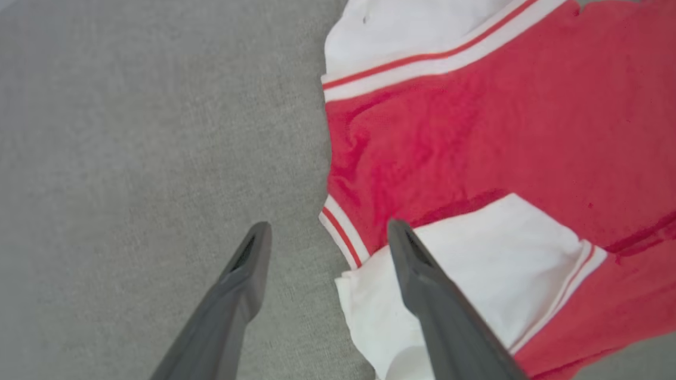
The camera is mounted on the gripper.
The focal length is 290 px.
Quick one: depth of point (x=505, y=232) in centimeters? Digits only.
Answer: 17.7
Please report the distance between the lens and point (x=284, y=176). Report lengths in centimeters. Digits only.
Answer: 19.0
What is the distance between point (x=344, y=108) and point (x=425, y=60), measured point to point in centimeters? Digits only.
Answer: 5.8
What distance is point (x=344, y=108) from the camera at in centimeters? Digits only.
Answer: 18.2
Please estimate how far point (x=235, y=175) lies from point (x=164, y=212). Report lengths in centimeters. Digits only.
Answer: 5.7
Need depth of point (x=339, y=379) from the camera. Report lengths in centimeters. Digits only.
Answer: 18.8
